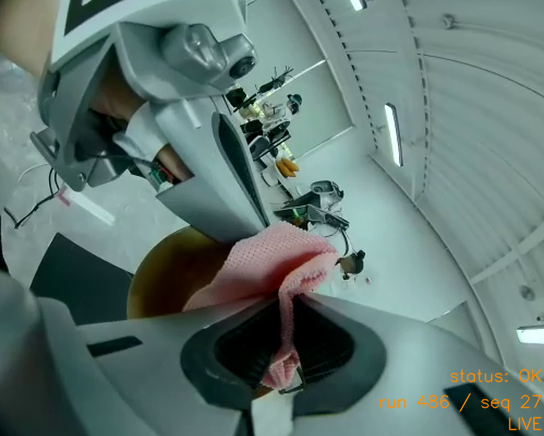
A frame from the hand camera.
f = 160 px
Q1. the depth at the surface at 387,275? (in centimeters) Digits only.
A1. 247

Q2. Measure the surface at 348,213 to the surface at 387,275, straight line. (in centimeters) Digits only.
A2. 160

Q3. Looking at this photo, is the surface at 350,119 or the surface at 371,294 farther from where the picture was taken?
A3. surface at 350,119

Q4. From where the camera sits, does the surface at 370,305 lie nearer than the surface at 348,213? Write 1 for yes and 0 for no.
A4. 1

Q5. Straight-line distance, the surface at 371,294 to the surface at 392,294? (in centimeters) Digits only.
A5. 35

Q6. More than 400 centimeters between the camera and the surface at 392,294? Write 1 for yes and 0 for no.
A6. 0

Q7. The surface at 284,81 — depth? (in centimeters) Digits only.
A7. 224

